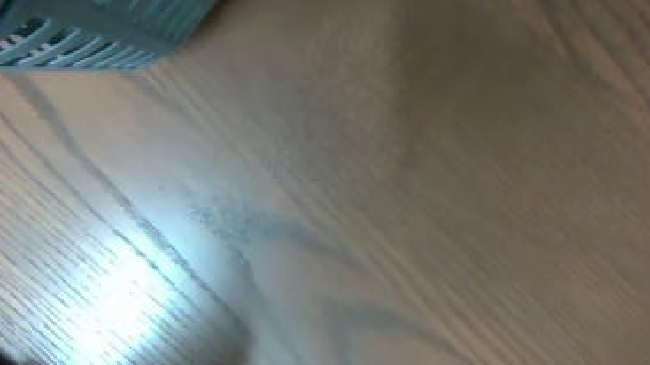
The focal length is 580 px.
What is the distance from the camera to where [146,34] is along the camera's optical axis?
9.52 inches

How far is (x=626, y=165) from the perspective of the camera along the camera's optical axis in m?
0.374

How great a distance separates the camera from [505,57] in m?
0.368

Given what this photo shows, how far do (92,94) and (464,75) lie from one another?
235 mm

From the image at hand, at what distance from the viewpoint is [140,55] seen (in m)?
0.283

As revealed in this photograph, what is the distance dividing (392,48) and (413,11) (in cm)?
2.6

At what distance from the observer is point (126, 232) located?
0.369 metres

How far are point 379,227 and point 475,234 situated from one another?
62 mm

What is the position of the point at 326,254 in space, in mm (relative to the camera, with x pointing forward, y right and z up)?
(373, 1, -47)

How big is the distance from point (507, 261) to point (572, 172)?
2.75 inches

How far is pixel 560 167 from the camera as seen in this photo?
0.373 m

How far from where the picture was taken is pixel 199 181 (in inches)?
14.48

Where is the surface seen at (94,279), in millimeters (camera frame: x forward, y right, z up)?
(370, -152, -64)

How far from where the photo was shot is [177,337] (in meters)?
0.374

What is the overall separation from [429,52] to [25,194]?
10.79 inches

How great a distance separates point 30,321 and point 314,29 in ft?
0.874

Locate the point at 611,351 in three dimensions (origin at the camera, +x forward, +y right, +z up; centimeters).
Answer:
(38.1, 19.0, -11.3)

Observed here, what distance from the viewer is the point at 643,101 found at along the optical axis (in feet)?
1.221
